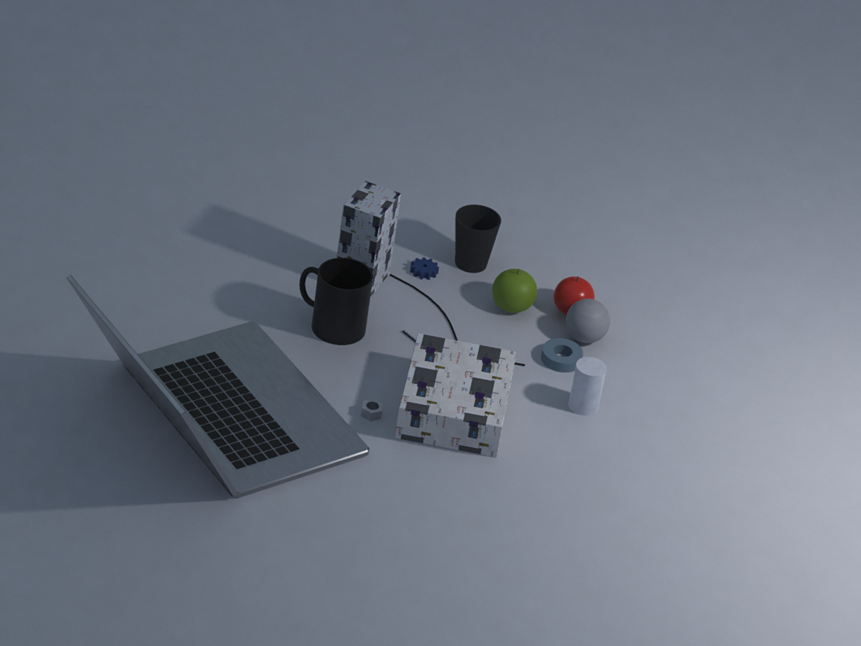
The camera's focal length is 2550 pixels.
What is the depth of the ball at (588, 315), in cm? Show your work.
Physical span ≈ 7.2 cm
Edge pixels: (588, 298), (588, 342)
Span in pixels = 342 − 298 = 44 px
Depth = focal length × physical span / span in pixels = 2550 × 7.2 / 44 = 417.3 cm
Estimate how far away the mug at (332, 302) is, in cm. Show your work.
Physical span ≈ 13.9 cm
Edge pixels: (327, 342), (339, 258)
Span in pixels = √((339 − 327)² + (342 − 258)²) = 85 px
Depth = focal length × physical span / span in pixels = 2550 × 13.9 / 85 = 417.0 cm
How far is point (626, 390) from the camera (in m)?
4.136
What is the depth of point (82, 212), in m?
4.340
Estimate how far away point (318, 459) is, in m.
3.886
